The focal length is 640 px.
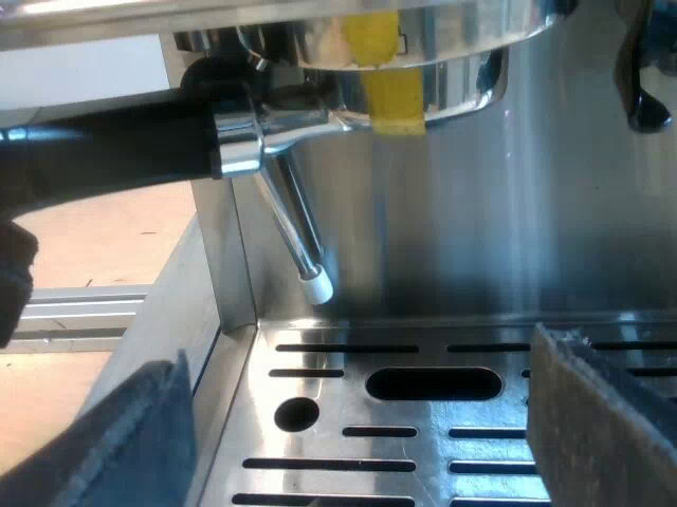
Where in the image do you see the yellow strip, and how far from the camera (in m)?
(391, 85), 0.172 m

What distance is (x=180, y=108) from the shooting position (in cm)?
17.9

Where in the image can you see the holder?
(138, 143)

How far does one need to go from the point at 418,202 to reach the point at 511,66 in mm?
65

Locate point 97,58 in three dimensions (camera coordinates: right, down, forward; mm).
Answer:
(-359, -297, 936)

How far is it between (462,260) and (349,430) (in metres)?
0.090

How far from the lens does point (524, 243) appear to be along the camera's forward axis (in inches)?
11.07

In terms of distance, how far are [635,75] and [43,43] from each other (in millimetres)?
151

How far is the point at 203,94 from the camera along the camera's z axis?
18.3cm

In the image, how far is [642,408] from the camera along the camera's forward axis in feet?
0.264

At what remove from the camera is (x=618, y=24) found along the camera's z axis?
23.4 centimetres

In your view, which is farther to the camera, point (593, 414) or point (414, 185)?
point (414, 185)

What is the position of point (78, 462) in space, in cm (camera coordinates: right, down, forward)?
(-3.6, 2.6, 8.6)

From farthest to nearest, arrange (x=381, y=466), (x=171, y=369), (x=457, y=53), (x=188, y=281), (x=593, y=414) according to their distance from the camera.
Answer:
(x=188, y=281) → (x=381, y=466) → (x=457, y=53) → (x=171, y=369) → (x=593, y=414)

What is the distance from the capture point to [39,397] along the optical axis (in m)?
0.382

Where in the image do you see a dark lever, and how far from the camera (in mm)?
(629, 75), 183 mm

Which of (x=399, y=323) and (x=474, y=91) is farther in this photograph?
(x=399, y=323)

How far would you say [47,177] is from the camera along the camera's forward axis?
0.167 metres

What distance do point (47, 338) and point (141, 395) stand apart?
34.9 centimetres

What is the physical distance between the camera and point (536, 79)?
0.247m

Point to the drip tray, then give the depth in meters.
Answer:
(423, 386), 0.281 meters
